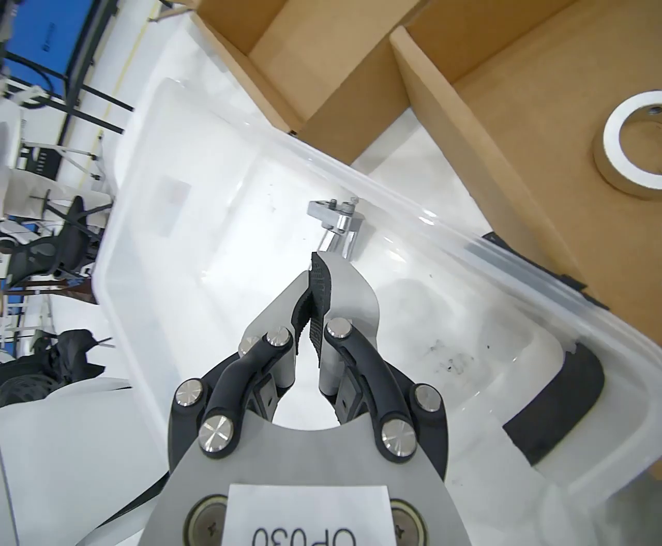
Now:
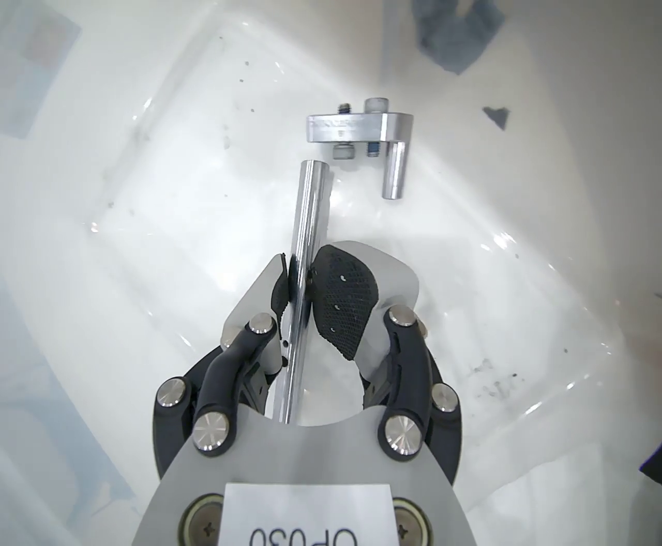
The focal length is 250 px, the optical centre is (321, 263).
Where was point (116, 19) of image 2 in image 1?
[218, 151]
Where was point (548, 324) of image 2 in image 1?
[482, 309]
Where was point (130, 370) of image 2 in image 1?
[218, 357]
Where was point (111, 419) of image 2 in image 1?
hidden
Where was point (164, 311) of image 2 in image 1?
[239, 315]
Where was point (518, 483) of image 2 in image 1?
[491, 463]
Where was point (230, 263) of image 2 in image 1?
[274, 281]
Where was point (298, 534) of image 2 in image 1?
on the gripper
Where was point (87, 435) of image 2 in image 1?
hidden
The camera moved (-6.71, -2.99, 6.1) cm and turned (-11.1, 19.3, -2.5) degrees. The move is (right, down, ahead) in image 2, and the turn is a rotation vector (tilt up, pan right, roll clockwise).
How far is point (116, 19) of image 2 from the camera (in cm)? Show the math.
In image 1: (218, 151)
Lens distortion: too large to triangulate
Depth: about 14.2 cm
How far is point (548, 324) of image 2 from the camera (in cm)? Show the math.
In image 1: (482, 309)
Lens distortion: too large to triangulate
Depth: about 11.2 cm
